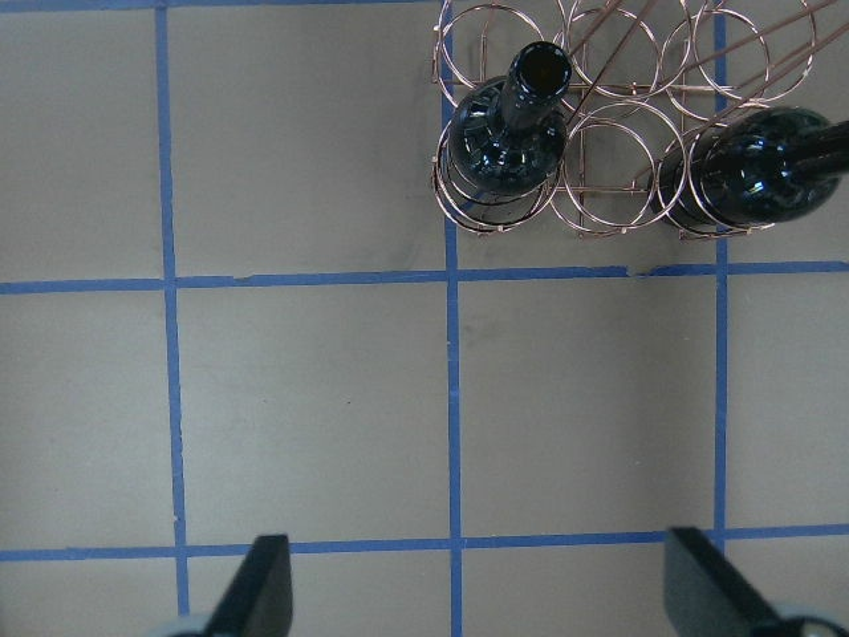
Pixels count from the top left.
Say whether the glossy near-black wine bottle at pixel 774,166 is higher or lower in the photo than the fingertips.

Higher.

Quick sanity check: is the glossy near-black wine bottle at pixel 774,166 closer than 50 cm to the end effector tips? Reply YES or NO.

YES.

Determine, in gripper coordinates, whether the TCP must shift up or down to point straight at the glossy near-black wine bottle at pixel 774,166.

Up.

